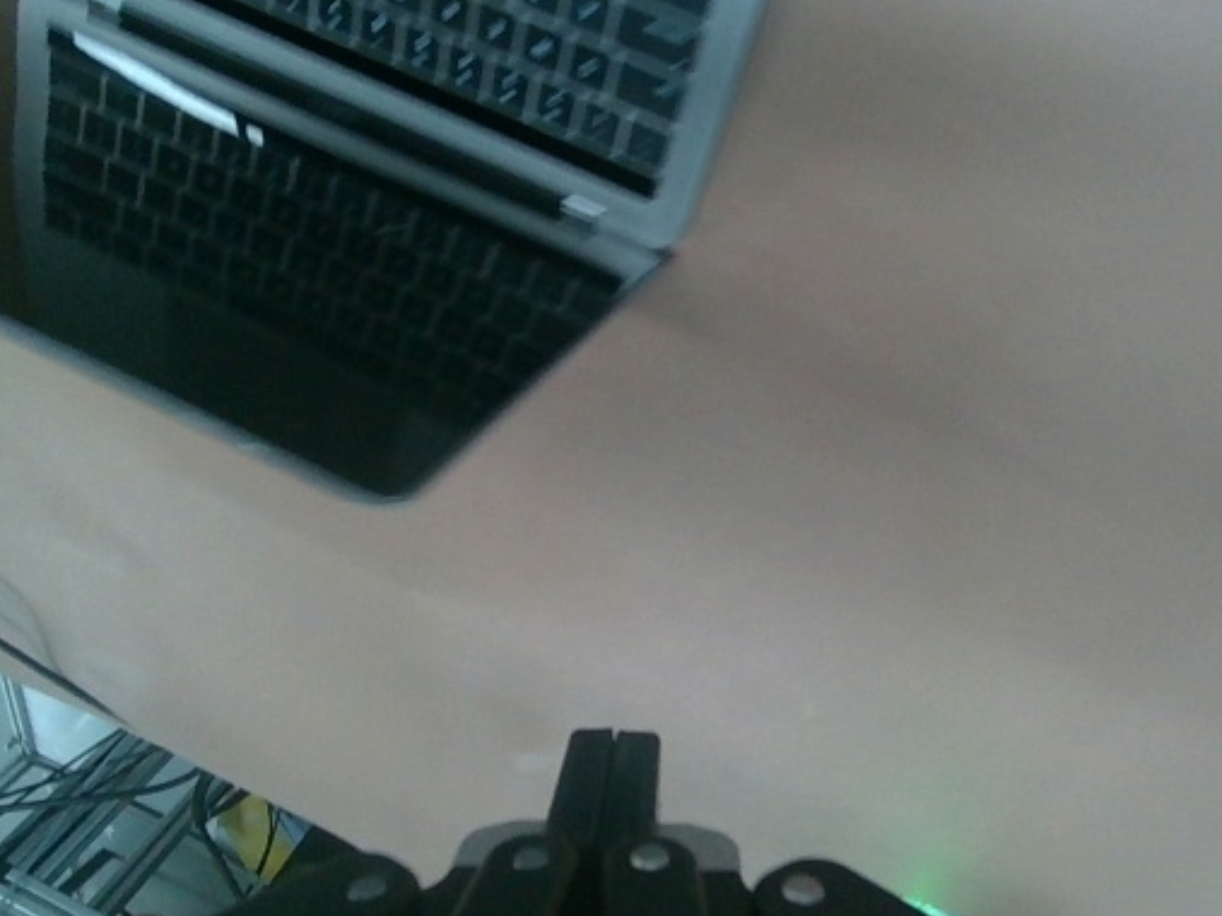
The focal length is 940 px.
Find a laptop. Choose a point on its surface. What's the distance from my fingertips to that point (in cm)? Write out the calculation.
Where the fingertips would meet: pixel (619, 789), depth ≈ 16.4 cm
Laptop: pixel (367, 131), depth ≈ 37.2 cm
Forward = object depth − fingertip depth = 37.2 − 16.4 = 20.8 cm
Right of the fingertips ≈ -11.5 cm
Down from the fingertips ≈ -18.7 cm
Distance = √(forward² + right² + down²) = √(20.8² + (-11.5)² + (-18.7)²) = 30.2 cm
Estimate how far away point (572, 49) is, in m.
0.332
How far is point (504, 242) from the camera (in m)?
0.353
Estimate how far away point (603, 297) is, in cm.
32.1
